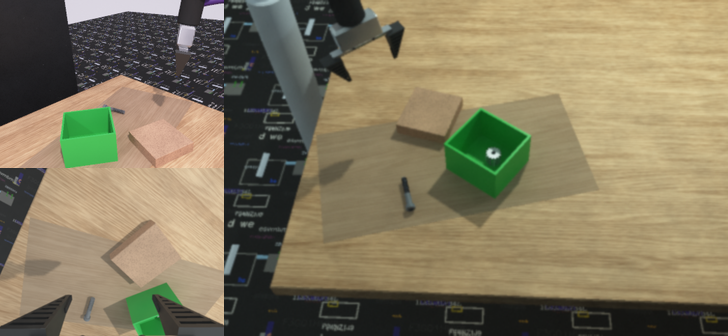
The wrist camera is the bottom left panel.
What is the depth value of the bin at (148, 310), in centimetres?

28.6 cm

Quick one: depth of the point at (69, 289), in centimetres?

30.7 cm

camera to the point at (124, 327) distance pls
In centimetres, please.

38.2 cm

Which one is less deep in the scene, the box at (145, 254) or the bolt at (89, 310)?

the box

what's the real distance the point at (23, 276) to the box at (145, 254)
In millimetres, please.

235 mm

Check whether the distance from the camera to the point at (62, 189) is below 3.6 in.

no

